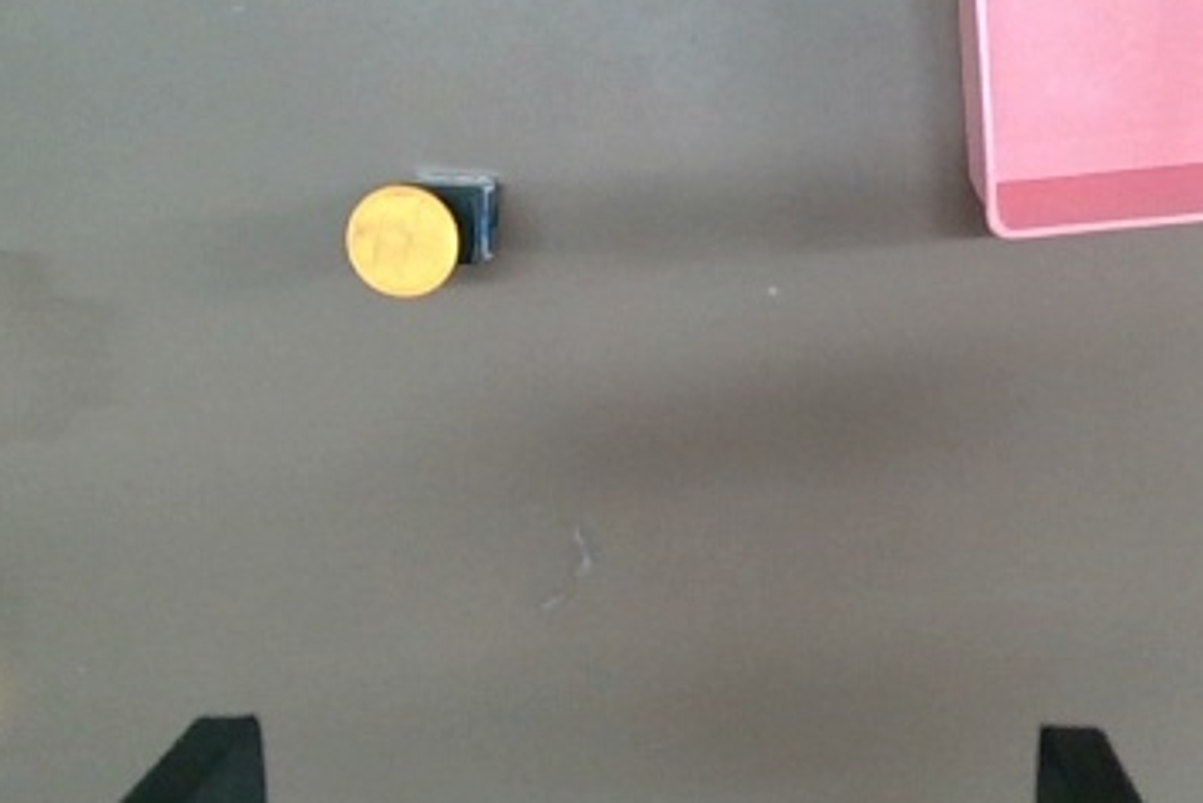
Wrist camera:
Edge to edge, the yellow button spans 4 cm.
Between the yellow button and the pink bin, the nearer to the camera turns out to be the yellow button.
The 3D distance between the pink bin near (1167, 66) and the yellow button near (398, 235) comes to 31 cm.
